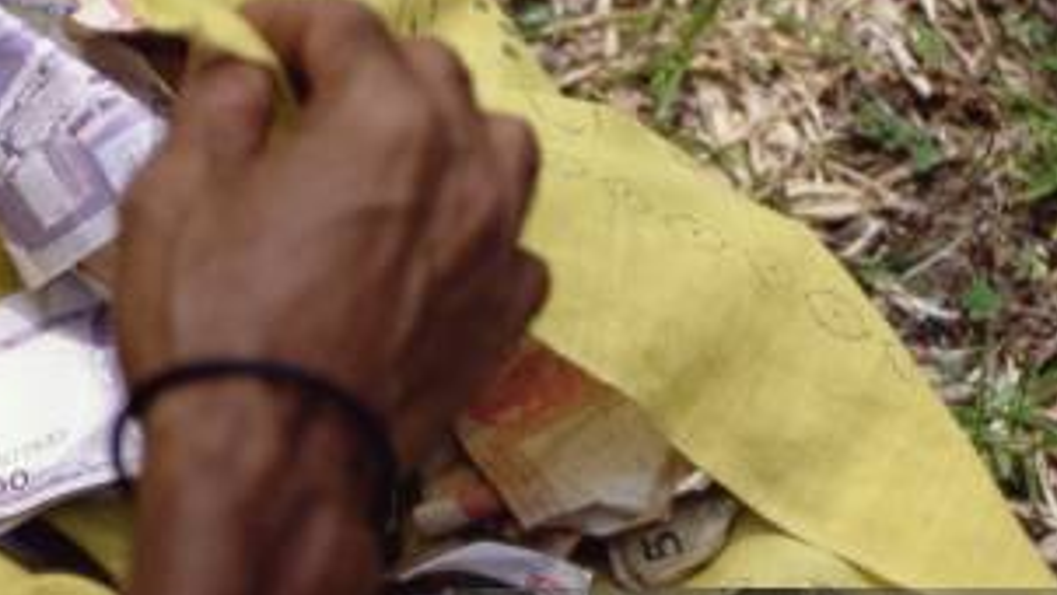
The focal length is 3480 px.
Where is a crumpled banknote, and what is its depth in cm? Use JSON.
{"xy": [40, 120], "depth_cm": 97.8}
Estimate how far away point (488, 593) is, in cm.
99.9
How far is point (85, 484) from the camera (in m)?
0.966
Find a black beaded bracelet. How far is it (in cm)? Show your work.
Location: (292, 379)
Edge pixels: (141, 379), (400, 470)
Size in the image = √((400 − 141)² + (470 − 379)²) = 275 px
Real size ≈ 6.6 cm
Distance = focal length × real size ÷ size in the image = 3480 × 6.6 ÷ 275 = 83.5 cm
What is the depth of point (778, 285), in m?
1.019
